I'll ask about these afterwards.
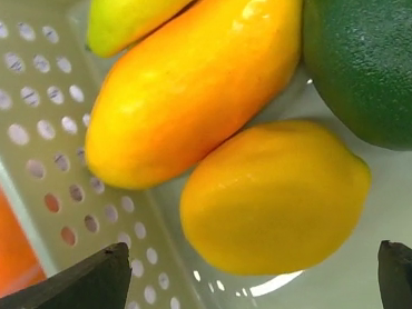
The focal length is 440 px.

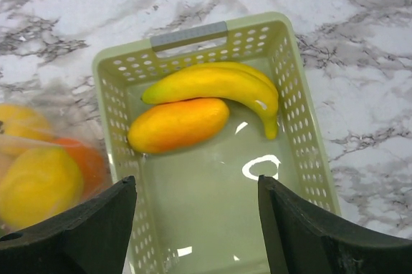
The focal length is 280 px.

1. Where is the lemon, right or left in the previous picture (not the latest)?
right
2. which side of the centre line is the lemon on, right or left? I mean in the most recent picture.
left
